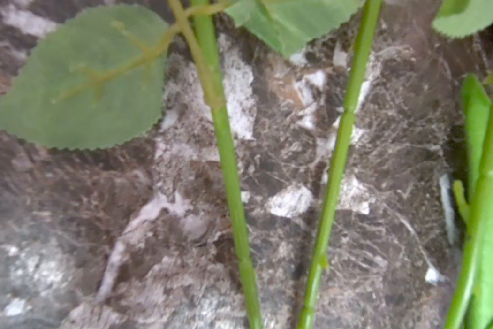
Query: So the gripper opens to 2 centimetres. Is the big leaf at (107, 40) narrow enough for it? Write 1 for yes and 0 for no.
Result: 0
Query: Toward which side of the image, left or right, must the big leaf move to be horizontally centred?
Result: right
